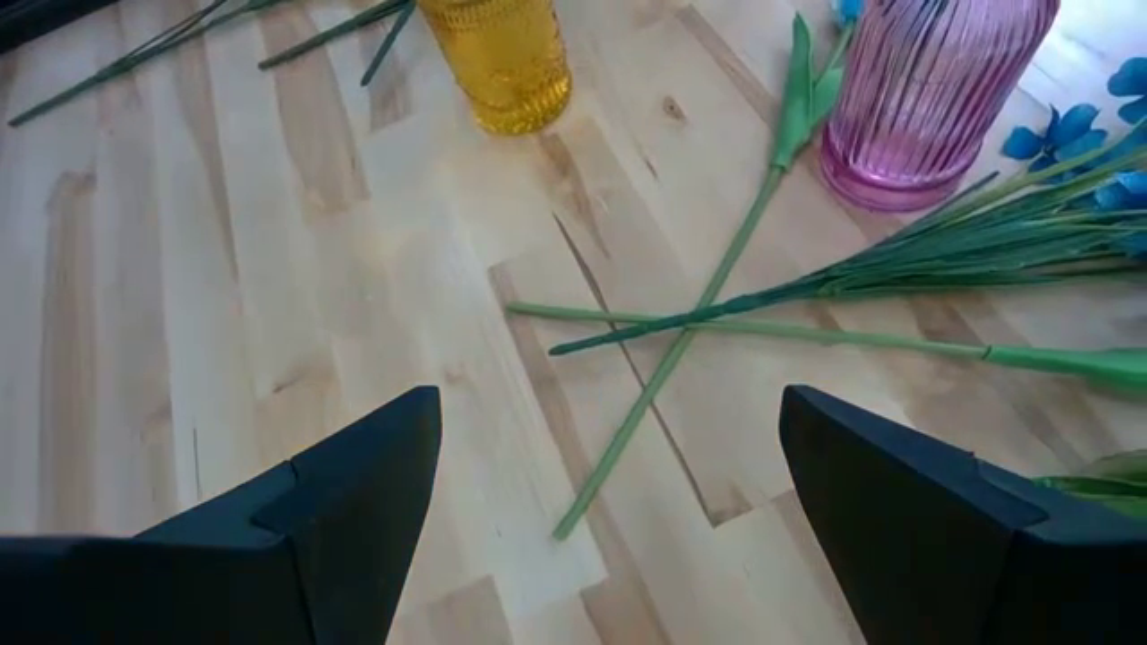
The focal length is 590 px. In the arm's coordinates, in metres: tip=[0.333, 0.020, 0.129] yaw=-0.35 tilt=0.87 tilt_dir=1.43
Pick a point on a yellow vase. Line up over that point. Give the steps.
Yellow vase: at (499, 38)
Where the gripper would land: (681, 524)
Offset right in the picture ~ -0.063 m
Offset up in the picture ~ 0.209 m
Picture right, in the arm's axes = (cos(yaw), sin(yaw)) = (cos(-0.35), sin(-0.35)) = (0.939, -0.343)
Picture up, in the arm's axes = (-sin(yaw), cos(yaw)) = (0.343, 0.939)
Move = offset right * picture right + offset up * picture up = -0.063 * (0.939, -0.343) + 0.209 * (0.343, 0.939) = (0.013, 0.218) m
Goal = tip + move = (0.333, 0.020) + (0.013, 0.218) = (0.346, 0.238) m
Length of the move = sqrt(0.013**2 + 0.218**2) = 0.218 m
Lined up before moving (within 0.02 m)? 0.218 >= 0.02, so no
